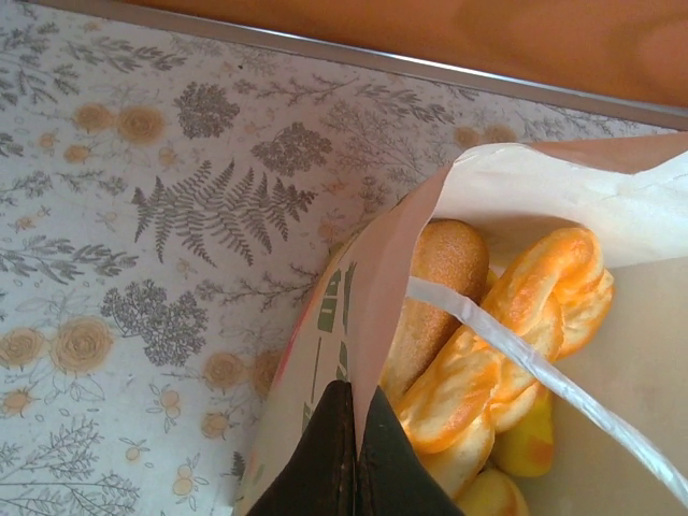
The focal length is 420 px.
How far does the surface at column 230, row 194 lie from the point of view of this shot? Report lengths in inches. 14.6 inches.
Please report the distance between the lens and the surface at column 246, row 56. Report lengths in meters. 0.419 meters.
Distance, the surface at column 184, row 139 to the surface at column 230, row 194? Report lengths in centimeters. 6.8 centimeters.
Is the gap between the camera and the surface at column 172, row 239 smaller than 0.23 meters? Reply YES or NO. NO.
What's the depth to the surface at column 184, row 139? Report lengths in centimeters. 38.0 centimeters.
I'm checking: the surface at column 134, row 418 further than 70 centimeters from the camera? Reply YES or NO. NO.
